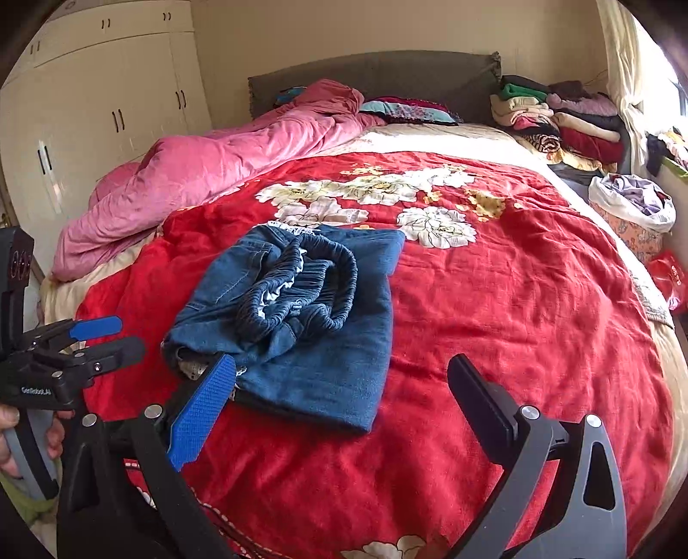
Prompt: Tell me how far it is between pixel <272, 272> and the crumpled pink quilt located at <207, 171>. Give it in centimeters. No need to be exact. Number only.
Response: 52

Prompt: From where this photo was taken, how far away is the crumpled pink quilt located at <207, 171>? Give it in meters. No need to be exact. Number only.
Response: 0.55

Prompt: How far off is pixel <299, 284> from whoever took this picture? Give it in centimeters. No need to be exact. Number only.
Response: 21

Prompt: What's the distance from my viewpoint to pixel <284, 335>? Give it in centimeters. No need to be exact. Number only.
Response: 18

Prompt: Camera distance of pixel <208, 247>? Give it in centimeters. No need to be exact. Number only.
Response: 38

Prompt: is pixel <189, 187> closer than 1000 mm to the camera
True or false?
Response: True.

